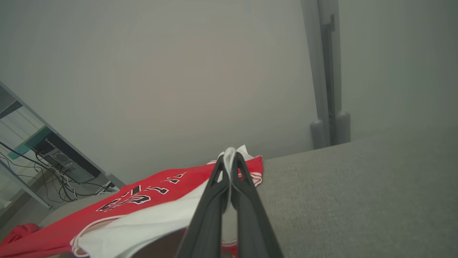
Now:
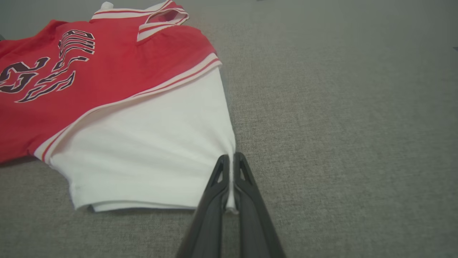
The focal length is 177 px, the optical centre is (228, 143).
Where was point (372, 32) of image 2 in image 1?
out of view
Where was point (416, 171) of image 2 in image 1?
out of view
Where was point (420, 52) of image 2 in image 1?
out of view
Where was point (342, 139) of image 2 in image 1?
out of view
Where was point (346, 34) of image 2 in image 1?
out of view
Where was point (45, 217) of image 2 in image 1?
out of view
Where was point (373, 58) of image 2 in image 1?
out of view
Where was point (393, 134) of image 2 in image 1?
out of view
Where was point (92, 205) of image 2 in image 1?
out of view
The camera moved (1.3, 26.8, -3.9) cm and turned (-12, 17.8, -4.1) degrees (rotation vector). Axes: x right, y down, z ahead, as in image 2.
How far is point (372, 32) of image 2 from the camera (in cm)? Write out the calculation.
Match in image 1: out of view, so can't triangulate
Depth ≈ 20.9 cm
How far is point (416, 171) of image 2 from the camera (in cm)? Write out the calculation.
Match in image 1: out of view, so can't triangulate
Depth ≈ 10.8 cm
